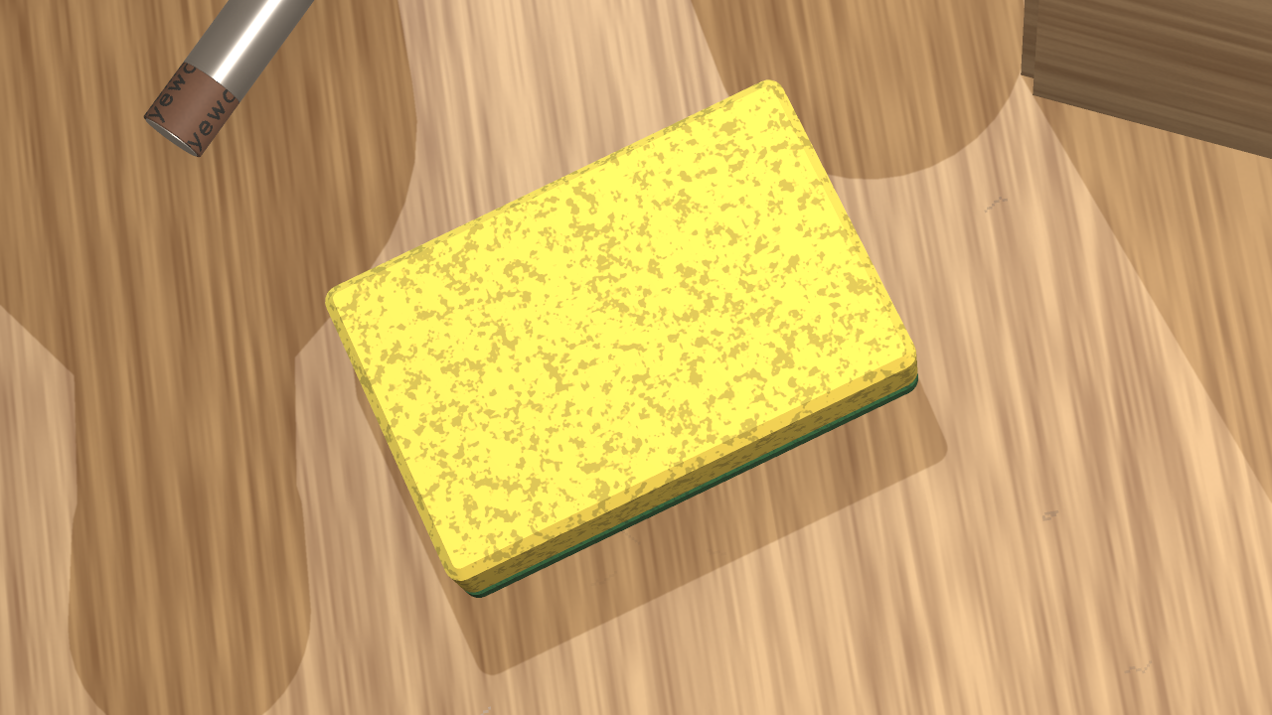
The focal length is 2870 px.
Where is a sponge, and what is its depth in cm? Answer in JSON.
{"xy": [622, 340], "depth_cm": 55.6}
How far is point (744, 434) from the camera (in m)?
0.55
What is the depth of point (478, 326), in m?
0.56
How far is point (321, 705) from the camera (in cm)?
57.1
